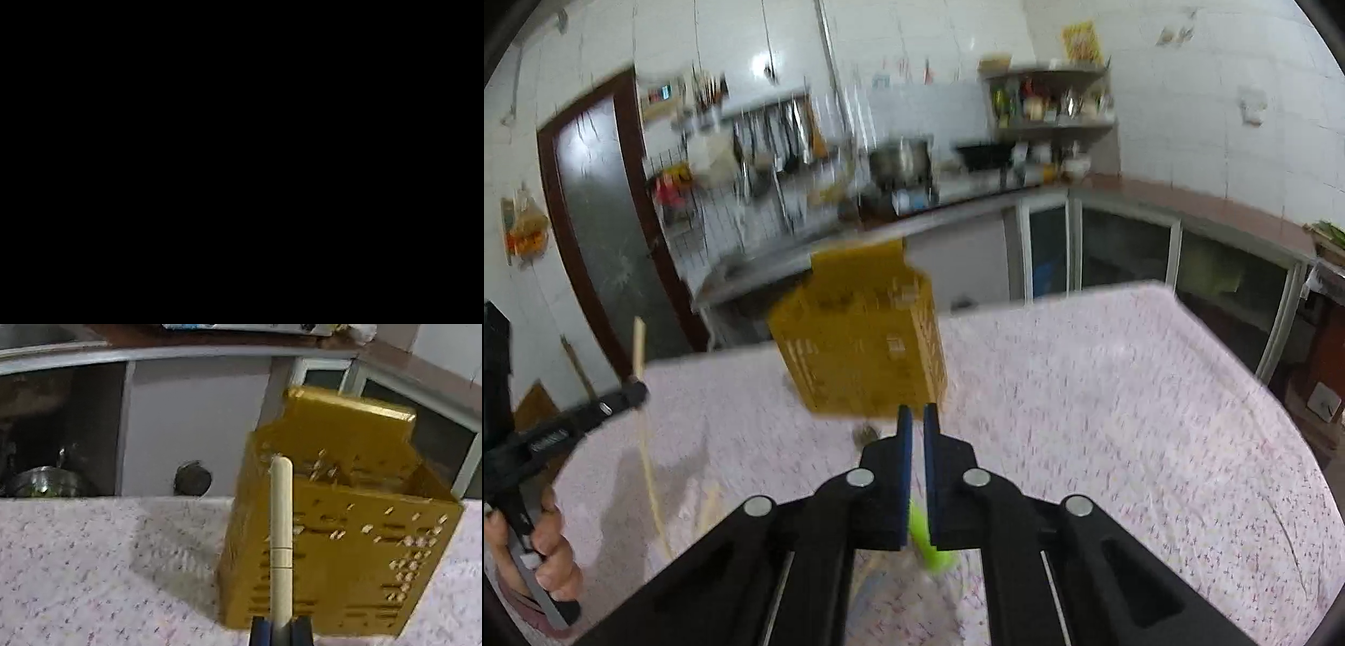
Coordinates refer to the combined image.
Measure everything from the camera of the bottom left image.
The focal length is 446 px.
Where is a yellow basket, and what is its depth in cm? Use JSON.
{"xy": [352, 560], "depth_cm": 30.8}
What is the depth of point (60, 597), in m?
0.300
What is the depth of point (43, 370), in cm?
81.3
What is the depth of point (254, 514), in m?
0.276
